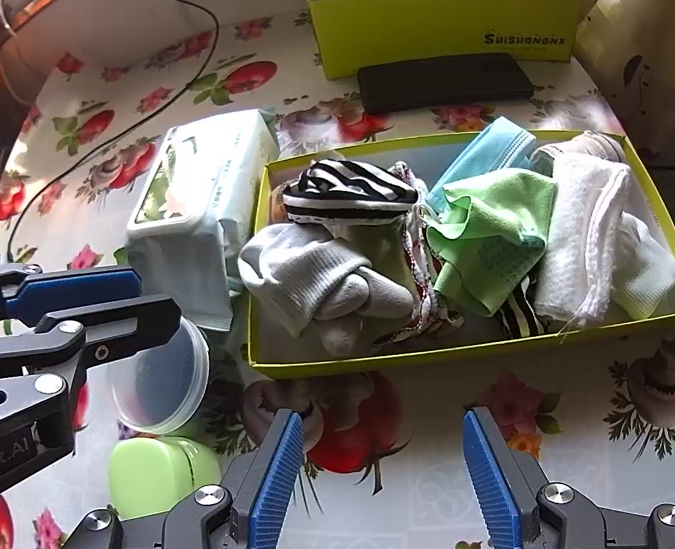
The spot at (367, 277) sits 19.9 centimetres from the camera.
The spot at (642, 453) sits 16.7 centimetres from the camera.
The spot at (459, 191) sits 20.3 centimetres from the camera.
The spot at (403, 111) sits 33.3 centimetres from the camera.
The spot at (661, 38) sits 25.9 centimetres from the camera.
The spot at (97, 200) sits 37.4 centimetres from the camera.
